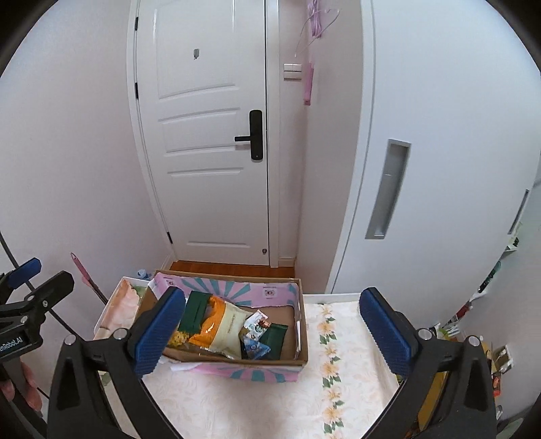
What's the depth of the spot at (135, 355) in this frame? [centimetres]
Depth: 5.7 centimetres.
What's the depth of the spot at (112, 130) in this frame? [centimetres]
Depth: 75.6 centimetres.
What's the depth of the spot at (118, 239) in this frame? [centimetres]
Depth: 93.0 centimetres.
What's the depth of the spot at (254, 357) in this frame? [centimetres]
Depth: 33.3 centimetres.
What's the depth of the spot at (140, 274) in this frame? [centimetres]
Depth: 84.6 centimetres.
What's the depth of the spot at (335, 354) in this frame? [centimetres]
Depth: 34.9 centimetres.
